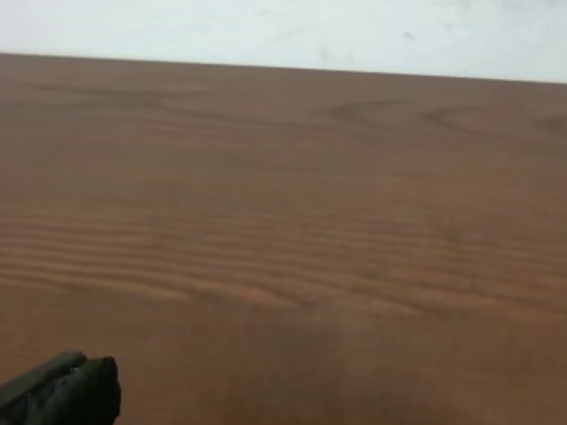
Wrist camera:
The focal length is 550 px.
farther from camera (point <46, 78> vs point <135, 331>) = point <46, 78>
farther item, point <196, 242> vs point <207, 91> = point <207, 91>
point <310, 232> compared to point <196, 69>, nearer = point <310, 232>
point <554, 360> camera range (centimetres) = 27.6
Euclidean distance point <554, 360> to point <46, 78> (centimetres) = 53.9
